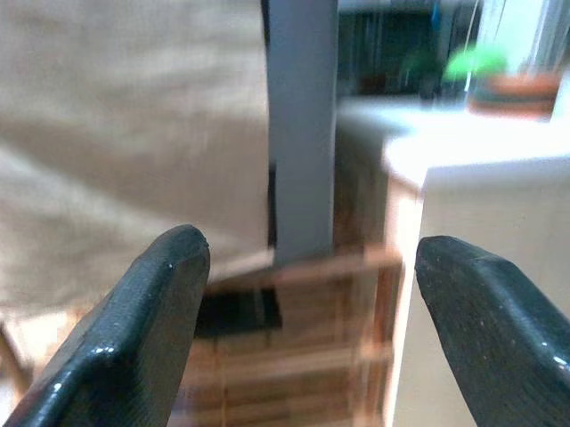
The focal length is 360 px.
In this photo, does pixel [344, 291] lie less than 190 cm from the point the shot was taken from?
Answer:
yes
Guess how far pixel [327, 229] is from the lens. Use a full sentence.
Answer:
Seen from the camera, pixel [327, 229] lies at a depth of 51.8 cm.
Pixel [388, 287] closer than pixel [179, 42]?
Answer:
no
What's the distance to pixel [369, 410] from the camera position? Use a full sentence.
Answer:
Along the camera's viewing axis, pixel [369, 410] is 78.6 cm out.
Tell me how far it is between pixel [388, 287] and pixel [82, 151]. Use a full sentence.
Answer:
Going straight from pixel [388, 287] to pixel [82, 151] covers 48.5 cm.
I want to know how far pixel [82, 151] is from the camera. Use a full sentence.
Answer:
In this image, the depth of pixel [82, 151] is roughly 33.9 cm.
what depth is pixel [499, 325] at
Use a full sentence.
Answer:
Pixel [499, 325] sits 6.4 cm from the camera.
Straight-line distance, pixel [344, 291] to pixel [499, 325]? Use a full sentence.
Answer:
The actual distance between pixel [344, 291] and pixel [499, 325] is close to 75.6 cm.
